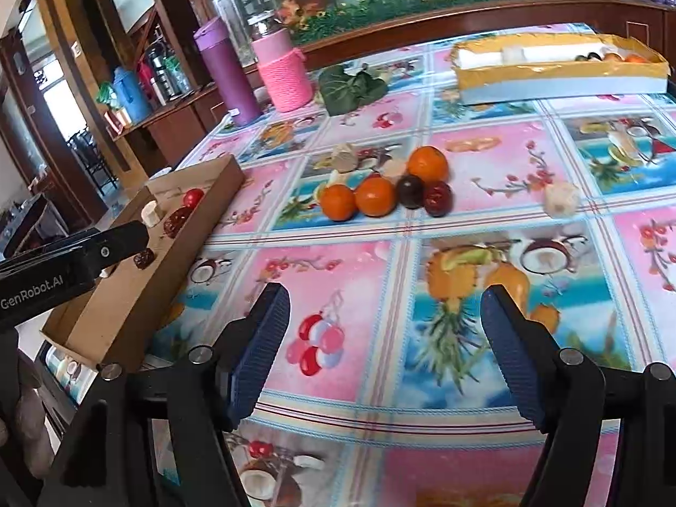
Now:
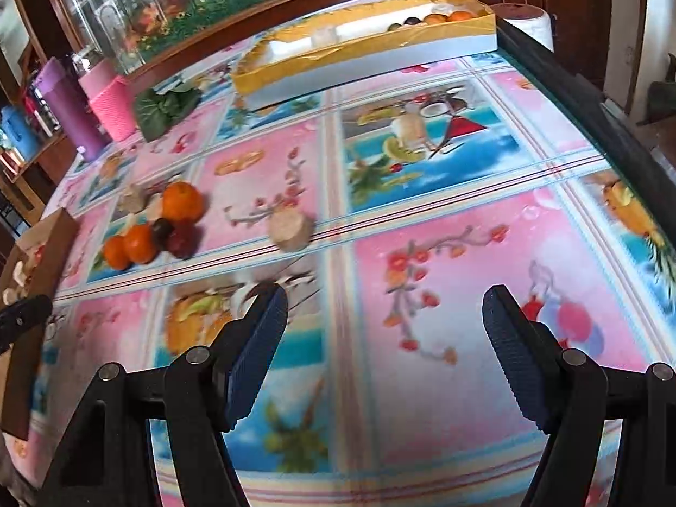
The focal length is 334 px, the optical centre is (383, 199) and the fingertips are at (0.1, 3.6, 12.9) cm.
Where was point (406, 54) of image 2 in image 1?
[603, 83]
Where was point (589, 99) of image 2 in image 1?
out of view
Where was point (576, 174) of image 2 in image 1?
out of view
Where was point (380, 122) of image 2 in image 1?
[598, 134]
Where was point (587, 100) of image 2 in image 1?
out of view
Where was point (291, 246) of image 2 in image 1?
[566, 213]
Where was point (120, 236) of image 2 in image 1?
[345, 187]
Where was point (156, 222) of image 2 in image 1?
[403, 179]
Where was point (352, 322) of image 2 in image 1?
[626, 270]
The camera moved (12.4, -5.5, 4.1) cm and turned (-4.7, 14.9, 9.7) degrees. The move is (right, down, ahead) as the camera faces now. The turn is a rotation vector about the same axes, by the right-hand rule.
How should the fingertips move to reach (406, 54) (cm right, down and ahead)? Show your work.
Same point in image 1: (603, 83)
Lens distortion: too large to triangulate
Estimated depth: about 31.9 cm
Right of the camera: about 2.4 cm
Down from the camera: about -14.9 cm
Offset = (right, down, depth) - fingertips = (2.4, -14.9, 31.9) - (0.1, 3.6, 12.9) = (2.3, -18.5, 19.0) cm
Between the fingers? no
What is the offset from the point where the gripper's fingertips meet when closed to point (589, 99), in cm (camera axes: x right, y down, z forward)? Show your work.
Same point in image 1: out of view, so can't triangulate
Estimated depth: about 21.9 cm
Right of the camera: about 16.3 cm
Down from the camera: about -7.9 cm
Offset = (right, down, depth) - fingertips = (16.3, -7.9, 21.9) - (0.1, 3.6, 12.9) = (16.2, -11.5, 9.0) cm
Between the fingers? no
